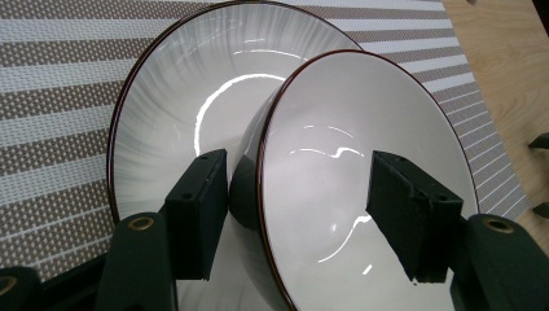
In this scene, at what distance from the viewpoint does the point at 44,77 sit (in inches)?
4.86

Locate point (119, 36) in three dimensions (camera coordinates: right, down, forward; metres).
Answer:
(-0.080, -0.061, 0.143)

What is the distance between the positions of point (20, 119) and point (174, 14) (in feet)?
0.306

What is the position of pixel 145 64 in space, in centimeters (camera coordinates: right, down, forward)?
(-5.3, -3.7, 11.4)

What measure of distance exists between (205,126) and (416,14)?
27.0 centimetres

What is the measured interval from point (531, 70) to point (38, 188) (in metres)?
0.586

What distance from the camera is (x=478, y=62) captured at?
339 millimetres

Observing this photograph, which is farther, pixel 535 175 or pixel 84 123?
pixel 535 175

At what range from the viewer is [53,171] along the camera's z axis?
4.59 inches

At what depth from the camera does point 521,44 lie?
0.422 meters

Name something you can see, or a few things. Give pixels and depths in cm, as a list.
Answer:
- plate (168, 117): 13.4 cm

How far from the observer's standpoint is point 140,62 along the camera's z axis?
113 millimetres

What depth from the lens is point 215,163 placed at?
9.0 centimetres

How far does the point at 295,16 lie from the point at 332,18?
0.076 meters

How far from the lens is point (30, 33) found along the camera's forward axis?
4.92 inches

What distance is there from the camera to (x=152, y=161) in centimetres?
12.4

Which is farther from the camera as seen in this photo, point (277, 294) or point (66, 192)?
point (66, 192)
